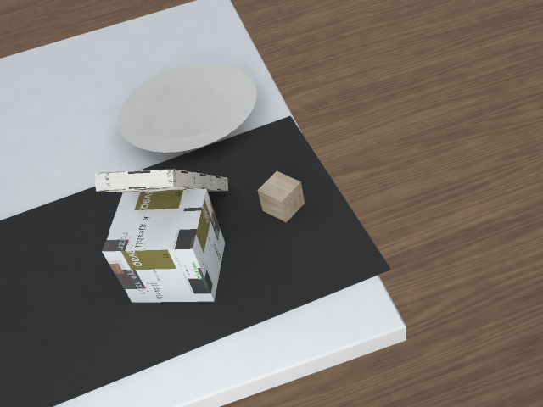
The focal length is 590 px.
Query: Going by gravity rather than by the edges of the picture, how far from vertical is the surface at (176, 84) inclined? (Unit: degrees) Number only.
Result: 69
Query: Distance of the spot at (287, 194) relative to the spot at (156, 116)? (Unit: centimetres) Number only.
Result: 27
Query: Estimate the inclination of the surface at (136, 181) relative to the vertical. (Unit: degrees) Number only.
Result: 47
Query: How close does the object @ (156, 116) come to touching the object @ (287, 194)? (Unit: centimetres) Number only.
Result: 11
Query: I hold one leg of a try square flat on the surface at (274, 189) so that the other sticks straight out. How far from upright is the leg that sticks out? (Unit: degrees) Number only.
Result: 0
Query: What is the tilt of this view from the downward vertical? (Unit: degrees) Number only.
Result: 44
